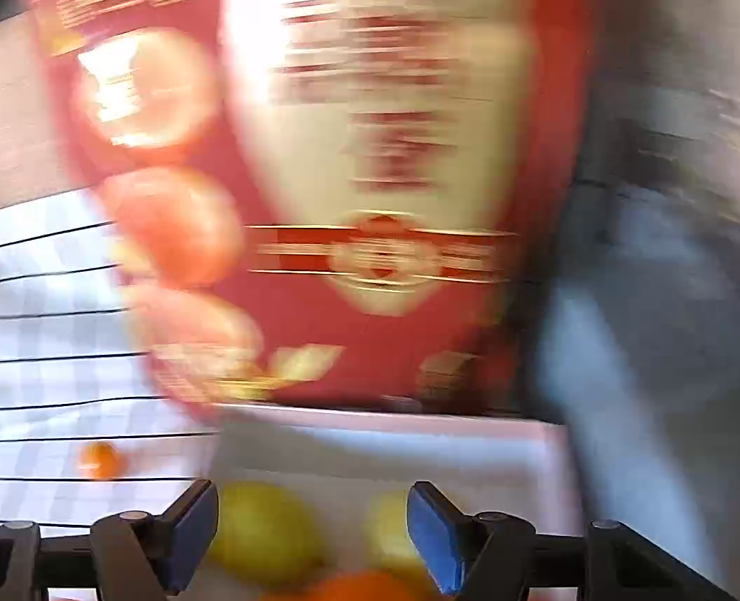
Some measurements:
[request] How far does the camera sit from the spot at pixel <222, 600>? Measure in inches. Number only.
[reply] 9.6
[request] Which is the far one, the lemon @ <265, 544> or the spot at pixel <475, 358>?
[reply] spot at pixel <475, 358>
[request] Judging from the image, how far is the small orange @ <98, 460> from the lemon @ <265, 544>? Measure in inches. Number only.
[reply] 6.6
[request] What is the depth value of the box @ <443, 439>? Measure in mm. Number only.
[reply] 281
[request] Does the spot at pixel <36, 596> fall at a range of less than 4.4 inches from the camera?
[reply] yes
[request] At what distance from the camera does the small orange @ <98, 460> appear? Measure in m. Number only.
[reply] 0.322
